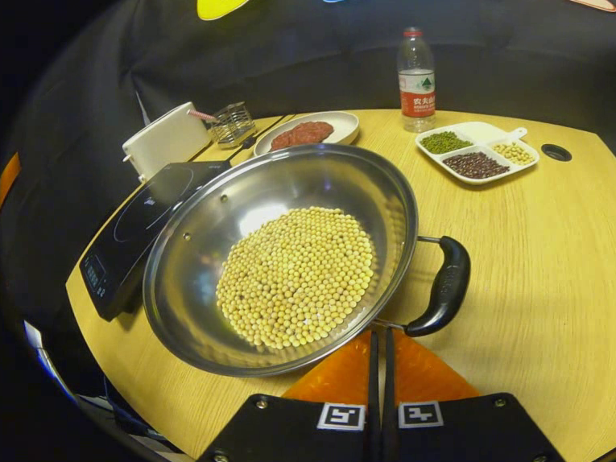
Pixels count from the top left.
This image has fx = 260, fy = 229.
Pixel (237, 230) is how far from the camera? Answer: 0.306 m
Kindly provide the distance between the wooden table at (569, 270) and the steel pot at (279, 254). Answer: 0.293 m
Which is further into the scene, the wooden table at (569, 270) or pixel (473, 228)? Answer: pixel (473, 228)
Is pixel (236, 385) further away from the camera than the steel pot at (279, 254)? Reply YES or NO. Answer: NO
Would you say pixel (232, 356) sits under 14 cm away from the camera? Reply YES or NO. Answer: NO
